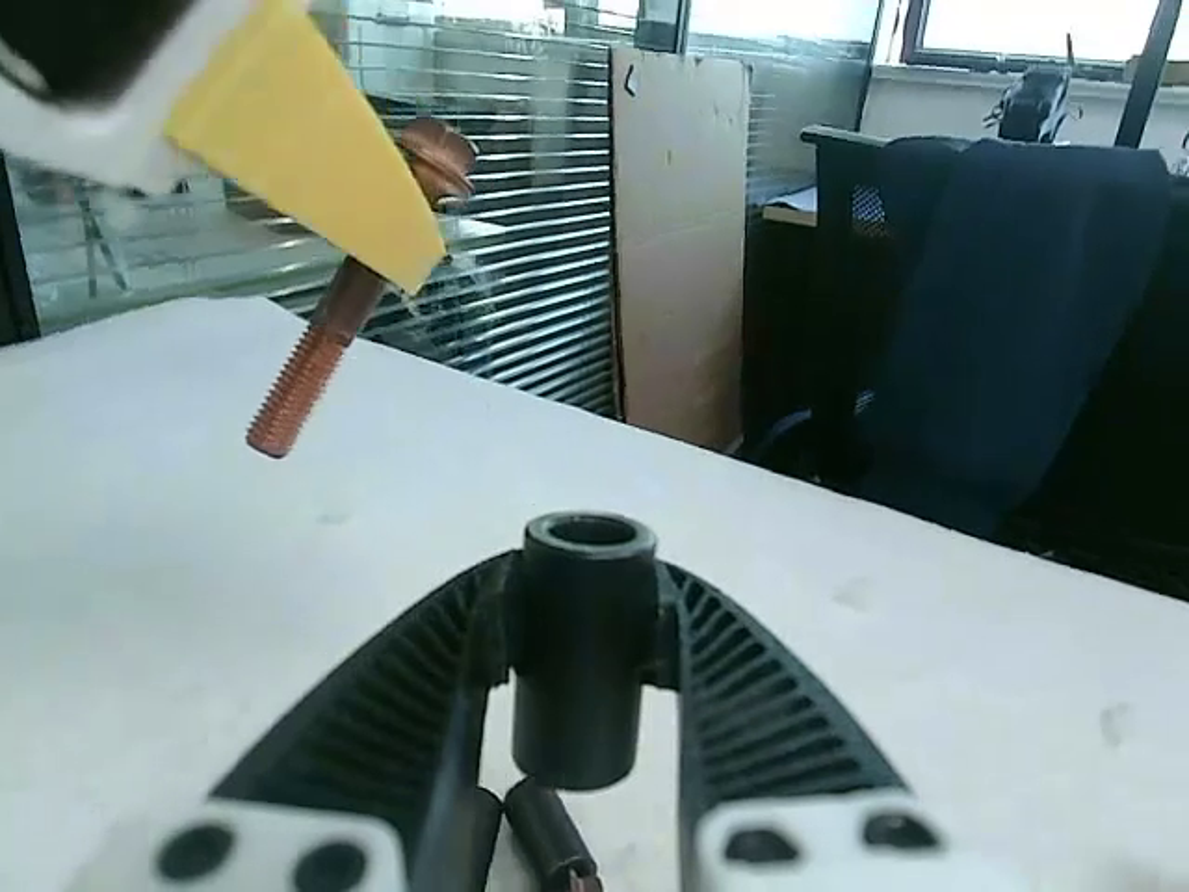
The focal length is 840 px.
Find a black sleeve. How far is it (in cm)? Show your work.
Position in the image: (587, 640)
Edge pixels: (548, 785), (604, 514)
Span in the image = sqrt((604 - 548)**2 + (785 - 514)**2) = 277 px
Physical span ~ 4.2 cm
Depth = focal length * physical span / span in the image = 840 * 4.2 / 277 = 12.7 cm
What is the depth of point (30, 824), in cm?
25.4
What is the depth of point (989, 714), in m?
0.321
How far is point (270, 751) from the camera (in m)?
0.088
